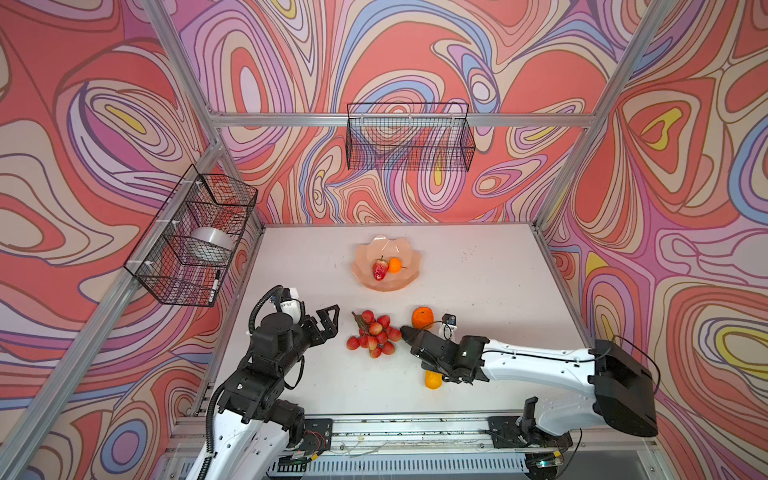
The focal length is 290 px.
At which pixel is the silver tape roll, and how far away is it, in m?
(211, 243), 0.716 m
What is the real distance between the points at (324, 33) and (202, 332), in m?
0.927
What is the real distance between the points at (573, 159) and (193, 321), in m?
1.338
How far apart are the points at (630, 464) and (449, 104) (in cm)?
108.7
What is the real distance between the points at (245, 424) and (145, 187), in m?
0.587
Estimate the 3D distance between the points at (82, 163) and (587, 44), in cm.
120.4
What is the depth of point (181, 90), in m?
0.817
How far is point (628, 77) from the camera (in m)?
0.821
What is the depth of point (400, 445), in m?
0.737
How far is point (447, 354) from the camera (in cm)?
62.4
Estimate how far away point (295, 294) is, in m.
0.659
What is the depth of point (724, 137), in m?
0.583
